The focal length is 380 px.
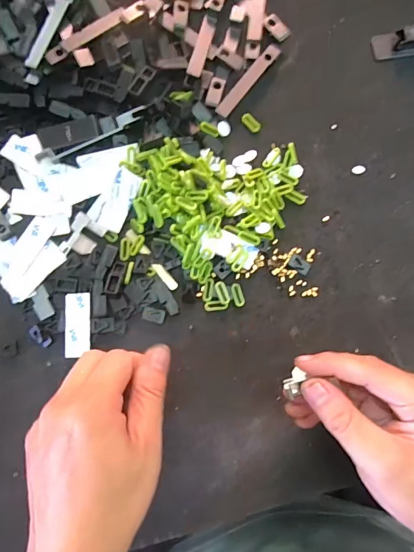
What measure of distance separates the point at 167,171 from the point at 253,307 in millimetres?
135

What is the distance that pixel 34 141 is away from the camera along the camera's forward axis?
0.33 m

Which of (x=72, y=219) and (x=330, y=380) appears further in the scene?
(x=72, y=219)

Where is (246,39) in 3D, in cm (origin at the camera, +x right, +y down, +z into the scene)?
(3.6, -21.7, 34.8)

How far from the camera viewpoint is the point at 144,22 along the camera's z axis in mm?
343

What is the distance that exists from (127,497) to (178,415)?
92 mm

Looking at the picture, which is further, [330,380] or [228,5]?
[228,5]

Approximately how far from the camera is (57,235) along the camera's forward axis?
0.32 metres

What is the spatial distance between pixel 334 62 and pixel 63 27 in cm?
24.3

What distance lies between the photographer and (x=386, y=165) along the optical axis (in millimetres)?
335

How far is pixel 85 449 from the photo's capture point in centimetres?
21.5

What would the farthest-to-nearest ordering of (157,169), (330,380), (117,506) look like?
(157,169)
(330,380)
(117,506)

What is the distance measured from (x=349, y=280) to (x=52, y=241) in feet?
0.83

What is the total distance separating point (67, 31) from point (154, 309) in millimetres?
250

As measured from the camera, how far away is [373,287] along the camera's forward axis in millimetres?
323

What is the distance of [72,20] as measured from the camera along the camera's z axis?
329 mm

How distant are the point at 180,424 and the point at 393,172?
11.09 inches

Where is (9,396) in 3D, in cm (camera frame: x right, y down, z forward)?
(-16.2, 9.9, 31.2)

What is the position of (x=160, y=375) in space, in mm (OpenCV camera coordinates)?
(-32, 69, 263)

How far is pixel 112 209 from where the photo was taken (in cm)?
32.2

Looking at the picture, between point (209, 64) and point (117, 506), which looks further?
point (209, 64)

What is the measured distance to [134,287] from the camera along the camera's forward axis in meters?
0.32

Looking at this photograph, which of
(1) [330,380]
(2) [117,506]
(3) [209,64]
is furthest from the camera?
(3) [209,64]
